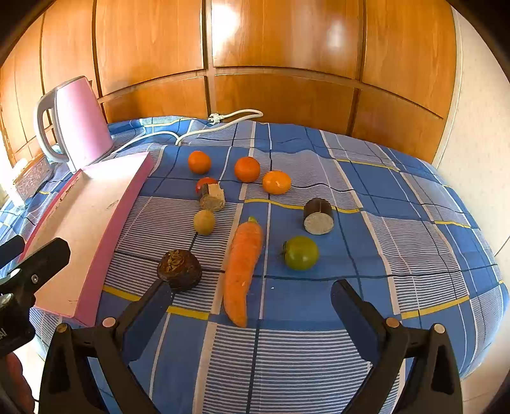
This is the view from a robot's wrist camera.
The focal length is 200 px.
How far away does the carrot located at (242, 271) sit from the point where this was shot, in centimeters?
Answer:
About 16.0 cm
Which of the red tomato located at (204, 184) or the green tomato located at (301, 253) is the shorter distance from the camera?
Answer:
The green tomato
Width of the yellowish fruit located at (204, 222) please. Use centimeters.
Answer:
About 2.4 cm
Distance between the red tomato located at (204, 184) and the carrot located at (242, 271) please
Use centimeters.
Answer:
About 12.6 cm
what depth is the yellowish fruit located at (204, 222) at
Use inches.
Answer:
About 8.1 in
